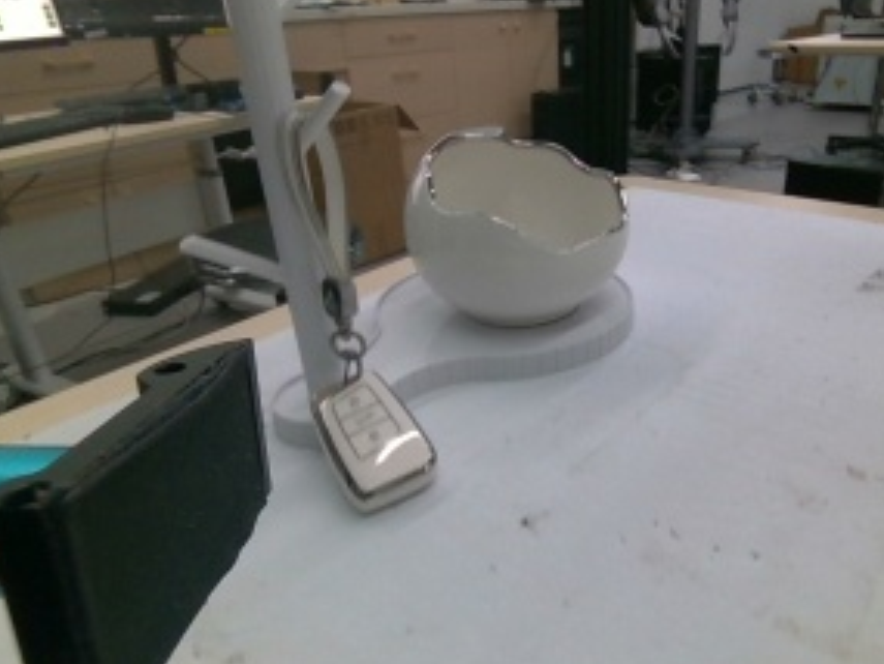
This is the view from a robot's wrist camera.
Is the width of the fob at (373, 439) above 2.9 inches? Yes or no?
no
